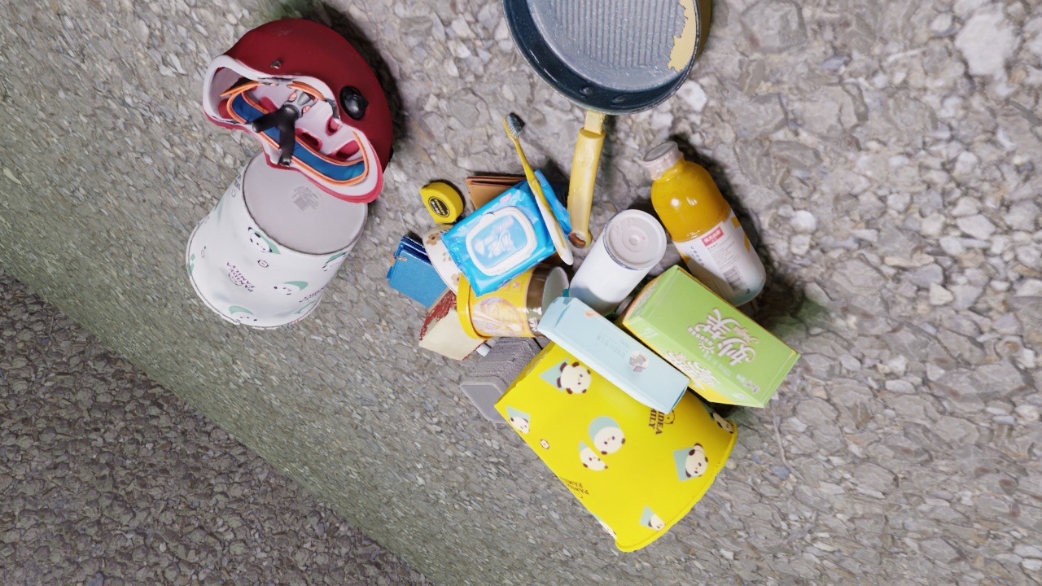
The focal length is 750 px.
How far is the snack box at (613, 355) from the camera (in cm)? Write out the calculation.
Endpoints: (546, 308), (678, 401)
True size ≈ 18.8 cm
Apparent size = √((678 − 546)² + (401 − 308)²) = 161 px
Depth = focal length × true size ÷ apparent size = 750 × 18.8 ÷ 161 = 87.6 cm
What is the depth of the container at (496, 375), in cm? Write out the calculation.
Endpoints: (531, 338), (490, 422)
True size ≈ 14.6 cm
Apparent size = √((531 − 490)² + (422 − 338)²) = 93 px
Depth = focal length × true size ÷ apparent size = 750 × 14.6 ÷ 93 = 117.7 cm
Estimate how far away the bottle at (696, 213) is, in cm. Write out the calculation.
Endpoints: (656, 145), (747, 303)
True size ≈ 18.8 cm
Apparent size = √((747 − 656)² + (303 − 145)²) = 182 px
Depth = focal length × true size ÷ apparent size = 750 × 18.8 ÷ 182 = 77.5 cm
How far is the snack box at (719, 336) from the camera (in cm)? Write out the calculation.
Endpoints: (638, 292), (775, 392)
True size ≈ 19.1 cm
Apparent size = √((775 − 638)² + (392 − 292)²) = 170 px
Depth = focal length × true size ÷ apparent size = 750 × 19.1 ÷ 170 = 84.3 cm
